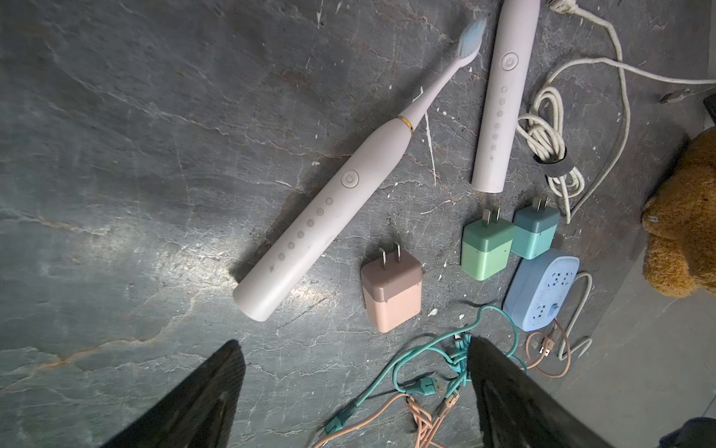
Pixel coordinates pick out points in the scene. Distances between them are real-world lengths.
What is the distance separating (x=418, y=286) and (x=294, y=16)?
173mm

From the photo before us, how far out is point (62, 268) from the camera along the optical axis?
11.0 centimetres

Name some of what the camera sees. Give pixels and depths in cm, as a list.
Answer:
- white electric toothbrush (330,209): 13.9 cm

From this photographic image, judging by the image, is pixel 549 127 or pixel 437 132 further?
pixel 549 127

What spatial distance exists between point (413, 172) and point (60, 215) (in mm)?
188

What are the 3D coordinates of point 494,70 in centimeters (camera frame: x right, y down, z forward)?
(10.0, -9.8, 18.2)

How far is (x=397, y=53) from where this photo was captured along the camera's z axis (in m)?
0.15

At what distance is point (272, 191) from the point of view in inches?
5.61

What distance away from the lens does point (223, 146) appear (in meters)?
0.12

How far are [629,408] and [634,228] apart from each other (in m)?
0.39

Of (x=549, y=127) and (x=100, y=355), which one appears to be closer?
(x=100, y=355)

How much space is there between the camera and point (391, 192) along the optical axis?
18.3 centimetres

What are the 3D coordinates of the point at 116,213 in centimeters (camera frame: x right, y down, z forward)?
(-10.9, 0.0, 11.3)

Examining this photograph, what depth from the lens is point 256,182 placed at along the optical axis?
13.7cm

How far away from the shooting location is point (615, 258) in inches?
19.40

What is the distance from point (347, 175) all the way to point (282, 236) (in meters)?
0.05

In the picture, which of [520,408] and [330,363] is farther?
[330,363]

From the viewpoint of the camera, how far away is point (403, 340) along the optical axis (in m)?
0.24
